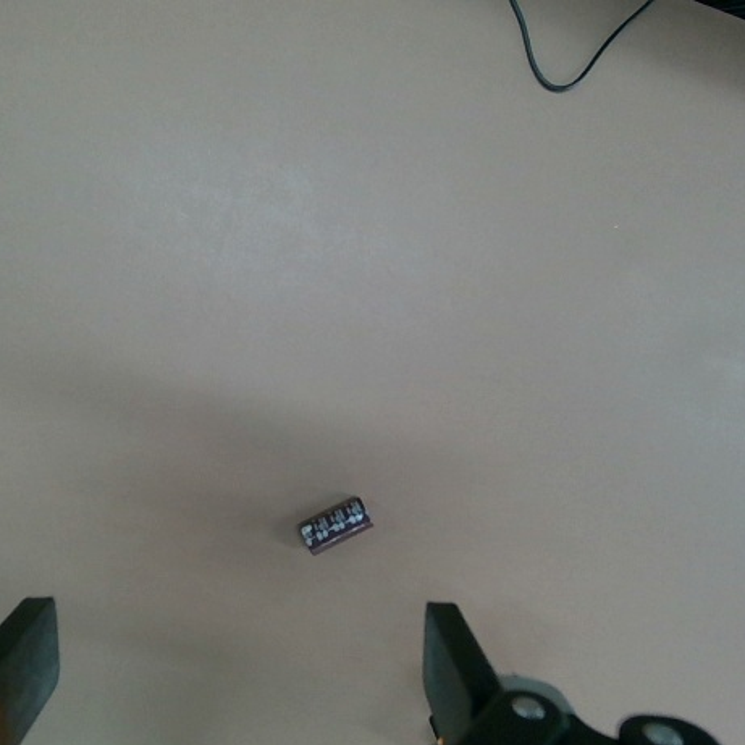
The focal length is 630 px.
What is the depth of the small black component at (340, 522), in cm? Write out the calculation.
Actual span ≈ 6.2 cm
Edges: (303, 541), (365, 510)
Span in the image = sqrt((365 - 303)^2 + (541 - 510)^2) = 69 px
Depth = focal length * actual span / span in the image = 630 * 6.2 / 69 = 56.6 cm
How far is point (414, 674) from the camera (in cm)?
60.7
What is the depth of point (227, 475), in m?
0.571
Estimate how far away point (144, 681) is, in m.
0.595
